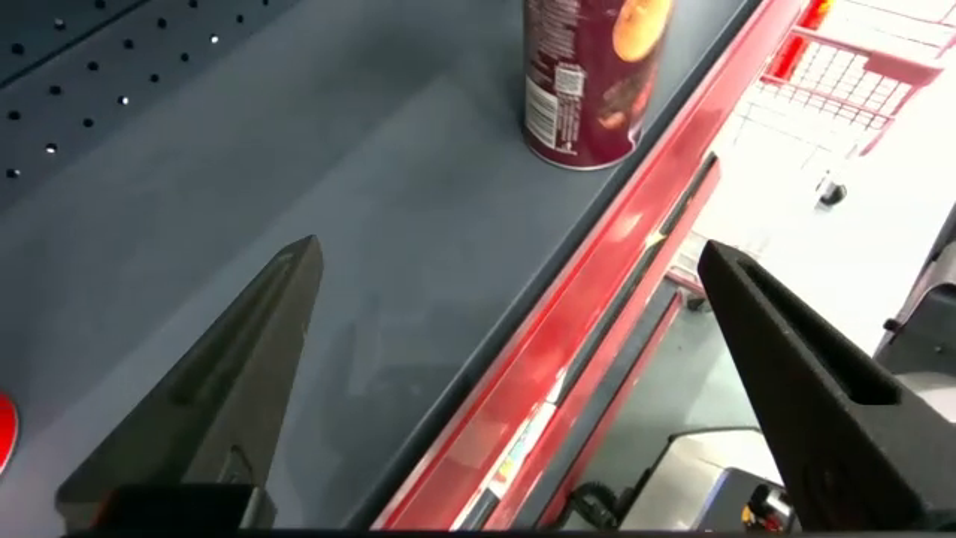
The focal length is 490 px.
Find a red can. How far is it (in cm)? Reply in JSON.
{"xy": [592, 38], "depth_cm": 20.1}
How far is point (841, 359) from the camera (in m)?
0.088
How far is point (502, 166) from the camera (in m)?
0.264
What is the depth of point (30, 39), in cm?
25.9
